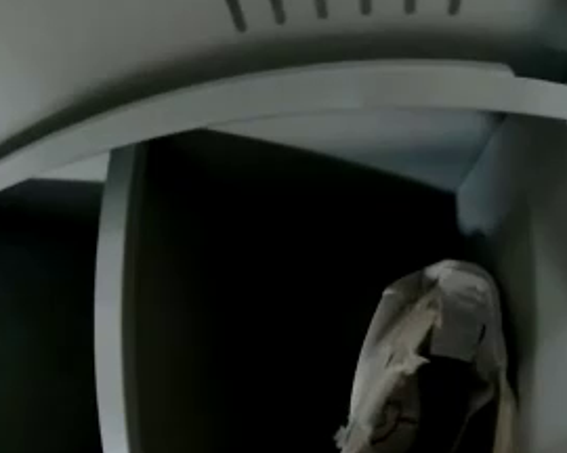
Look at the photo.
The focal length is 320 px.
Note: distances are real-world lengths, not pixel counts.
pixel (286, 74) → pixel (49, 317) length:
379 mm
pixel (286, 74) depth estimate:
87 mm
depth of pixel (135, 340):
148 mm
straight-line distance pixel (57, 288) to pixel (101, 250):
237 mm
pixel (133, 290) distance from pixel (135, 340):
25 mm
camera range to pixel (49, 317):
321 mm
